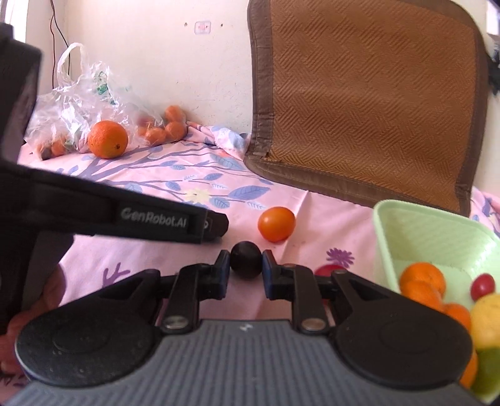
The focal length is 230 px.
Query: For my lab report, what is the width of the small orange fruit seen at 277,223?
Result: 3.2 centimeters
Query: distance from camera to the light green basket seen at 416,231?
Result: 16.5 centimeters
